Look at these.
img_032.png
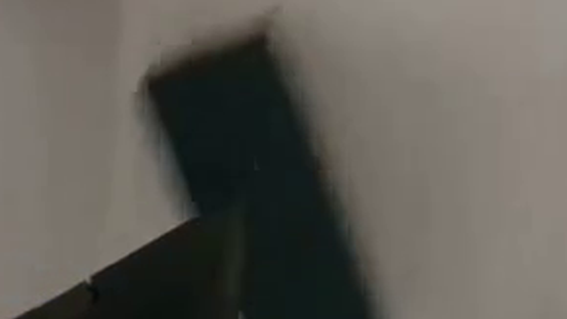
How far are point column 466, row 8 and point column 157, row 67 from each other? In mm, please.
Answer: approximately 93 millimetres
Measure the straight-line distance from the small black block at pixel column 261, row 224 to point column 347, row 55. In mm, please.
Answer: approximately 56 millimetres
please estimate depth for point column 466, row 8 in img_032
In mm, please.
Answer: approximately 179 millimetres
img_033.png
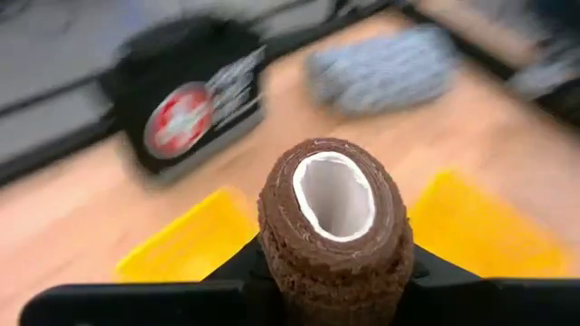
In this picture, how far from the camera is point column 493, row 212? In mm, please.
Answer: approximately 323 millimetres
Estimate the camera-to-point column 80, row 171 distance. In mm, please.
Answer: approximately 320 millimetres
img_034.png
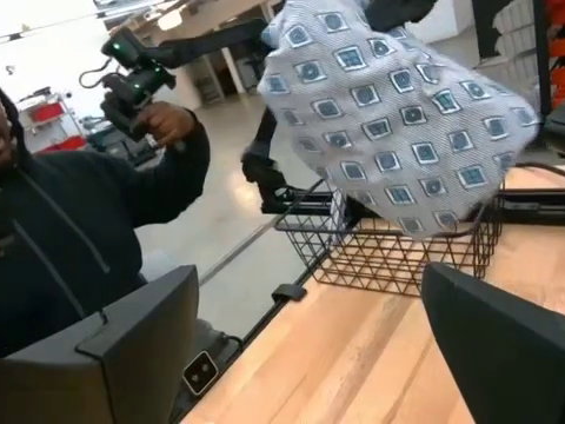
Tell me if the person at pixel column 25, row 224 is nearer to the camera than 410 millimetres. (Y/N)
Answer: N
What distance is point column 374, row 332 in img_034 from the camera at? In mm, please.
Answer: approximately 500 millimetres
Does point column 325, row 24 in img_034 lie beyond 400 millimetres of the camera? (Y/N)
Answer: N
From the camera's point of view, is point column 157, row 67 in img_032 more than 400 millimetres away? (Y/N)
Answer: N
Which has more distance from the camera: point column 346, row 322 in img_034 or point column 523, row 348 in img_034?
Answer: point column 346, row 322 in img_034
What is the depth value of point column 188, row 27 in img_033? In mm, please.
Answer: approximately 255 millimetres
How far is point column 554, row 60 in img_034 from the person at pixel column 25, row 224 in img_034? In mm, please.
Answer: approximately 3336 millimetres
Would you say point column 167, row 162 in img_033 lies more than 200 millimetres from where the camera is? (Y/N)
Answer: Y
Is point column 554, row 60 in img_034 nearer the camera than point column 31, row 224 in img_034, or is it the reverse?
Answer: point column 31, row 224 in img_034
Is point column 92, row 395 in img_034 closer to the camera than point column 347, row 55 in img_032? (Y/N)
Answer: Y
